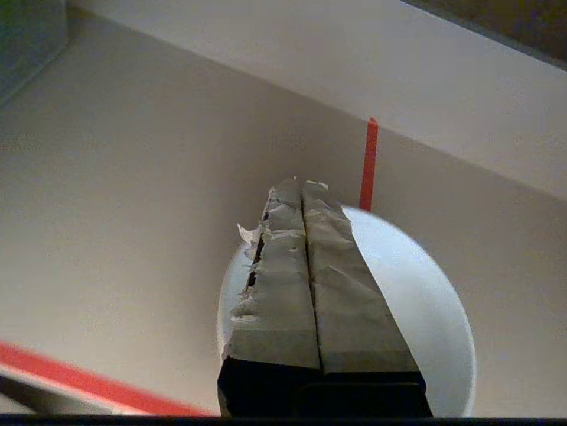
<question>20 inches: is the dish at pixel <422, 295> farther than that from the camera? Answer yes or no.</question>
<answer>No</answer>
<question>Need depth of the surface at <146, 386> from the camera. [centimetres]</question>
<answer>18.2 centimetres</answer>
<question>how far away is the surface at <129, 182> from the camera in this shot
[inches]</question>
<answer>9.4 inches</answer>
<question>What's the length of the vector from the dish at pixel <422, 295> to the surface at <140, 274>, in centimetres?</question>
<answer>15.3 centimetres</answer>
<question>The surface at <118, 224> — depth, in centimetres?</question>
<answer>22.2 centimetres</answer>
